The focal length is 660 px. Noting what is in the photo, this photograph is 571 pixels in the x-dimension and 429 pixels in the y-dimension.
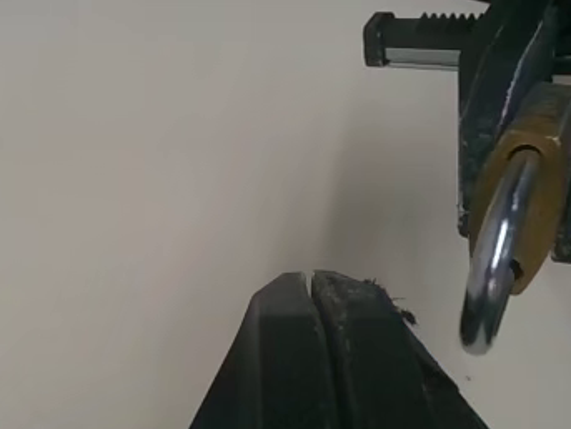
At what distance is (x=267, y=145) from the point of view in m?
0.33

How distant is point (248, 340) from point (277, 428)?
0.01 meters

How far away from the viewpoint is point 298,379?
6.8cm

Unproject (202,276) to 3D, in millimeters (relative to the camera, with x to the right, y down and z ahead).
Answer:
(-32, 24, 252)

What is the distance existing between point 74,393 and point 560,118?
16.2 cm

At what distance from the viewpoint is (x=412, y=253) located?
0.29 metres

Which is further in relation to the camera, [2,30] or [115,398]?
[2,30]

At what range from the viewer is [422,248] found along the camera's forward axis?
295mm

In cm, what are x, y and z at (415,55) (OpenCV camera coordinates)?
(3.5, -4.3, 17.9)

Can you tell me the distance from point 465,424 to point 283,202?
0.779 ft

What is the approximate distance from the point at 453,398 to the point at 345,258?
0.697 feet

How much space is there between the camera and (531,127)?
0.10 meters

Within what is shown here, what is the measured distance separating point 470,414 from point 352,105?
0.33m

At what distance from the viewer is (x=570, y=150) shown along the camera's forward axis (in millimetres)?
101

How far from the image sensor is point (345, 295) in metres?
0.08

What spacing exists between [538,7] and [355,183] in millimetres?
188

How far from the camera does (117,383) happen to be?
20.6 cm

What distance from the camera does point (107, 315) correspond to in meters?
0.23

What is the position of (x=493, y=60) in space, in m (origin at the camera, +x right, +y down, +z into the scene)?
(0.039, -0.029, 0.126)
